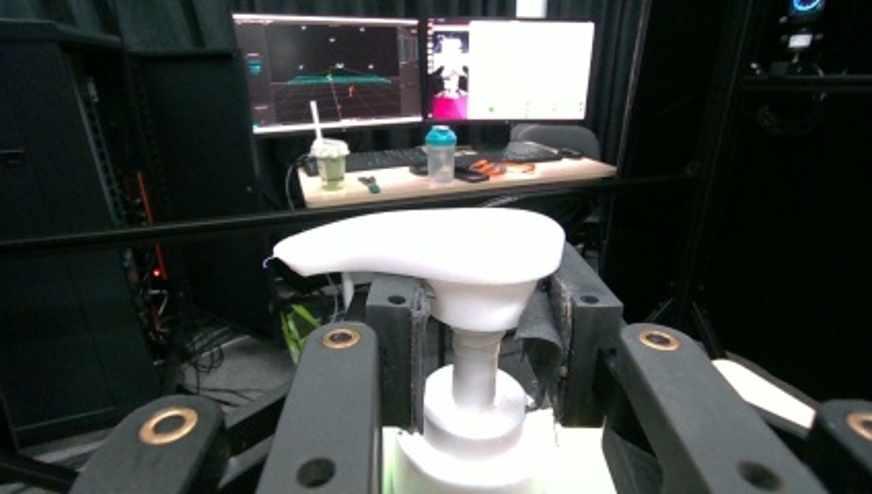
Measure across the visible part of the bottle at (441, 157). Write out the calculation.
Real span ≈ 15.6 cm
Opposite edges: (441, 126), (441, 182)
Span in pixels = 182 − 126 = 56 px
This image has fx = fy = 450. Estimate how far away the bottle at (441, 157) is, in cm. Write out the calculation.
Distance = focal length × real span / span in pixels = 450 × 15.6 / 56 = 125.4 cm
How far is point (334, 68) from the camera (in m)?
1.445
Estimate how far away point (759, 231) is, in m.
1.295
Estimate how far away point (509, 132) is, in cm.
215.5
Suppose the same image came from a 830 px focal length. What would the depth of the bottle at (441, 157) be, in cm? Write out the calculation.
Distance = focal length × real span / span in pixels = 830 × 15.6 / 56 = 231.2 cm
